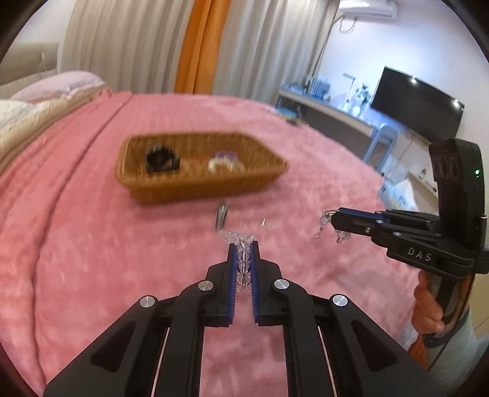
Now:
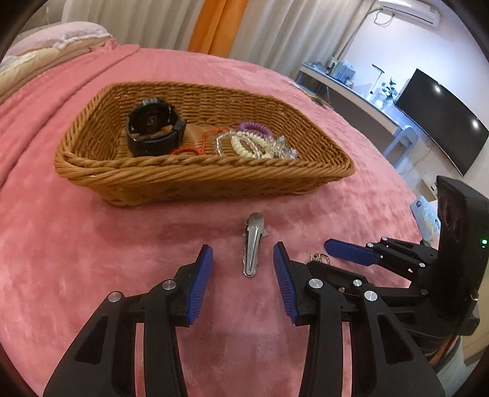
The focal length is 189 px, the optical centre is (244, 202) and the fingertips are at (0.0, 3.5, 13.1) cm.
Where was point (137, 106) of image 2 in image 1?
[149, 152]
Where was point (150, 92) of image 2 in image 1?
[154, 141]
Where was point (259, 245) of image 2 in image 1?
[224, 221]
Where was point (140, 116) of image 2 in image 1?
[152, 157]
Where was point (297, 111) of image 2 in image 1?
[255, 138]
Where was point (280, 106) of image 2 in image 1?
[243, 138]
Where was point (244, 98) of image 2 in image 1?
[217, 137]
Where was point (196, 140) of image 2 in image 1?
[188, 167]
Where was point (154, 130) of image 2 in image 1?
[161, 164]
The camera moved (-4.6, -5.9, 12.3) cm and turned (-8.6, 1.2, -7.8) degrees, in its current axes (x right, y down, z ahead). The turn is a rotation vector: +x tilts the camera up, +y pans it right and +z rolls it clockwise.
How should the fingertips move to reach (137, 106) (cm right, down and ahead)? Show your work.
In image 1: (149, 152)
Lens distortion: too large to triangulate
Depth by eye ≈ 15.2 cm
Right of the camera ≈ -11.0 cm
Down from the camera ≈ -9.8 cm
From the fingertips = (right, down, depth) − fingertips = (-11.0, -9.8, 15.2) − (0.0, 3.5, 13.1) = (-11.0, -13.3, 2.1) cm
Between the fingers? no
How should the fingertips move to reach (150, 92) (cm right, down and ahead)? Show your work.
In image 1: (154, 141)
Lens distortion: too large to triangulate
Depth by eye ≈ 19.3 cm
Right of the camera ≈ -12.2 cm
Down from the camera ≈ -14.3 cm
From the fingertips = (right, down, depth) − fingertips = (-12.2, -14.3, 19.3) − (0.0, 3.5, 13.1) = (-12.2, -17.8, 6.2) cm
Between the fingers? no
